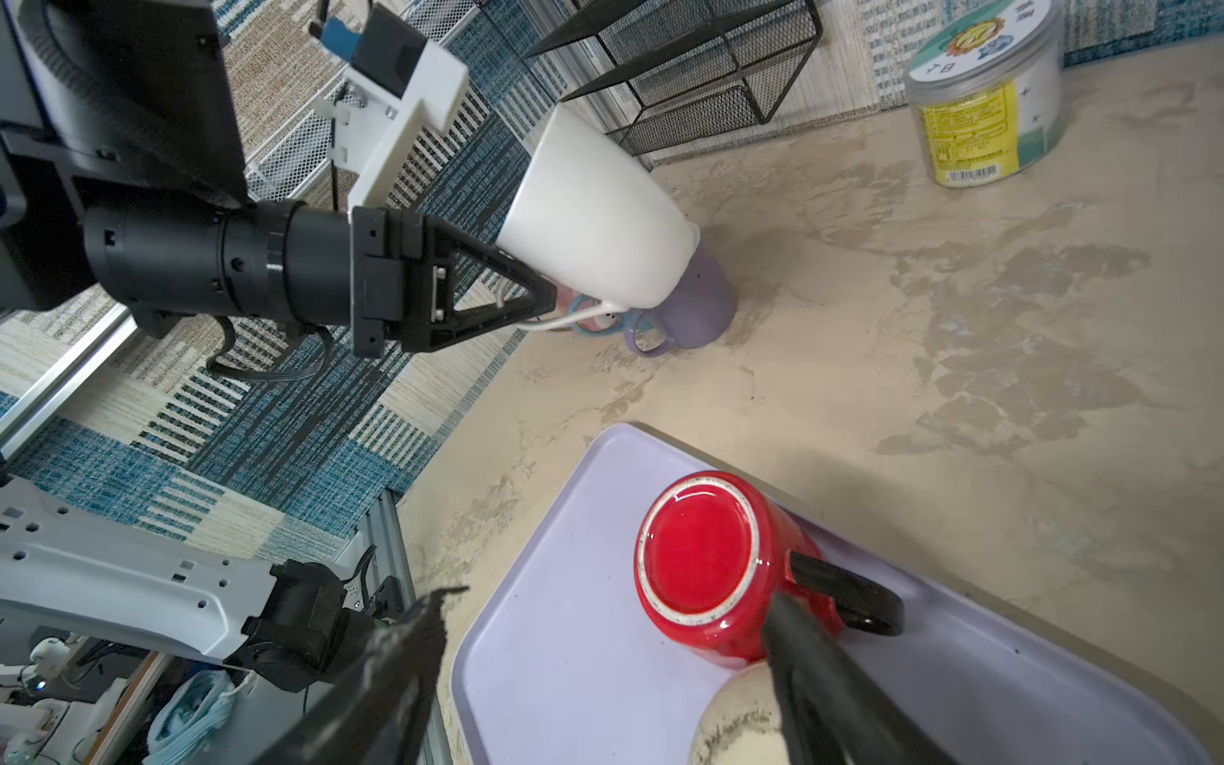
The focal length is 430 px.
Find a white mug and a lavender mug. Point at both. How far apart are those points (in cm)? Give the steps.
White mug: at (597, 227), depth ~ 23.0 cm
Lavender mug: at (695, 314), depth ~ 40.2 cm
Gap in the image plane ~ 9.1 cm
Depth gap = 40.2 - 23.0 = 17.2 cm
Straight-line distance = sqrt(gap in the image plane**2 + depth gap**2) = sqrt(9.1**2 + 17.2**2) = 19.5 cm
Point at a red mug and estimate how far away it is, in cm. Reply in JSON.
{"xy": [724, 551], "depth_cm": 20.8}
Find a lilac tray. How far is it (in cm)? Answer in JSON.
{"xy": [571, 683], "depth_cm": 31.6}
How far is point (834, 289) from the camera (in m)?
0.367
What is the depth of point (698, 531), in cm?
22.2
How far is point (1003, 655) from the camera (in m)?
0.190
